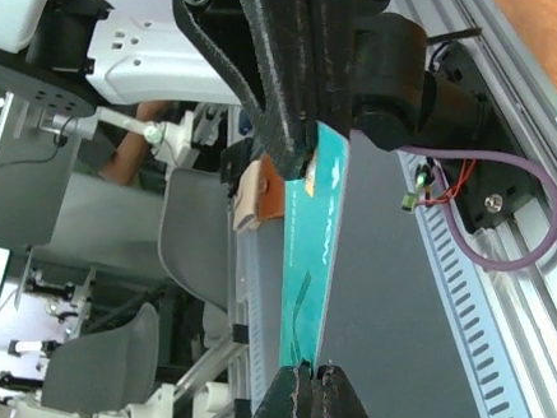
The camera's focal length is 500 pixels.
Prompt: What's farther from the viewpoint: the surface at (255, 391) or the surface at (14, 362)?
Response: surface at (14, 362)

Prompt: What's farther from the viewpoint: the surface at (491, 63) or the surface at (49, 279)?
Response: surface at (49, 279)

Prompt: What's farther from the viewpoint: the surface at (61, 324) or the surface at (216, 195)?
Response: surface at (61, 324)

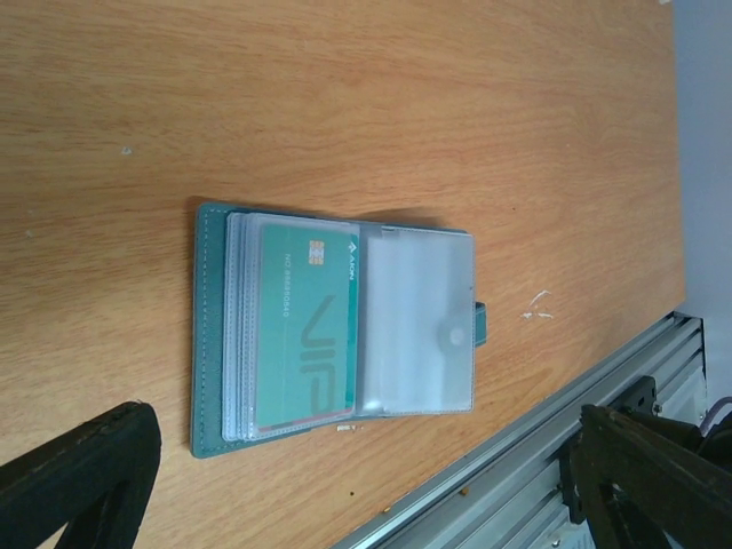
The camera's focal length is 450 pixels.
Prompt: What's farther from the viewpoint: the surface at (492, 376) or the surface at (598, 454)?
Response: surface at (492, 376)

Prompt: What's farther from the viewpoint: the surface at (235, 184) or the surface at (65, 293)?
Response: surface at (235, 184)

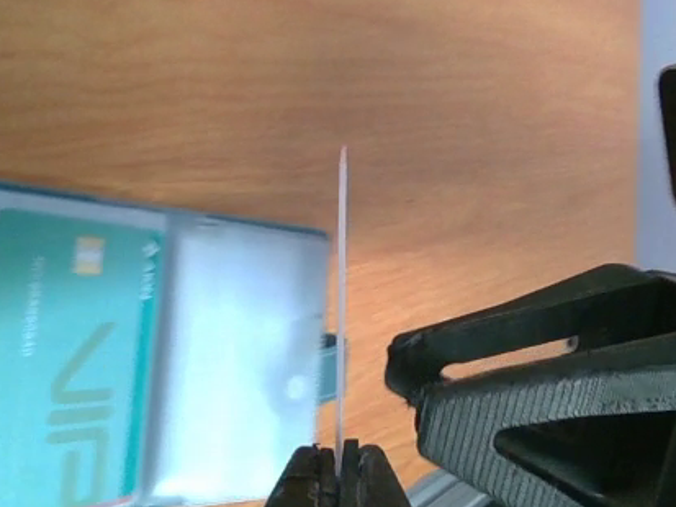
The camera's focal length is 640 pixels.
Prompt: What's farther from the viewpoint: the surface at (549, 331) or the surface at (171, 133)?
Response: surface at (171, 133)

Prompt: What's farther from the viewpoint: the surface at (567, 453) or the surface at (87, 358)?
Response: surface at (87, 358)

